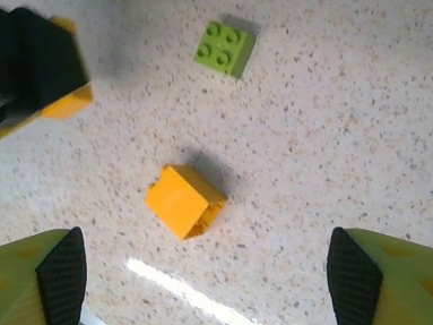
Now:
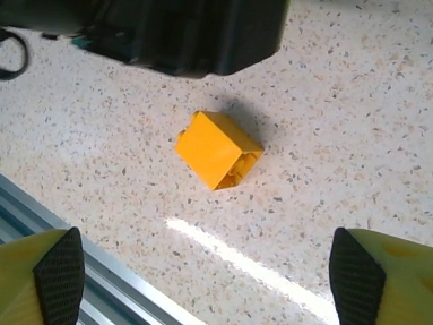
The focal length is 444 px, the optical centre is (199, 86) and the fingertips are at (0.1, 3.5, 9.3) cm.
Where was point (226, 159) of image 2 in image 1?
[194, 210]
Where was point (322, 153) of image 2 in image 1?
[281, 202]
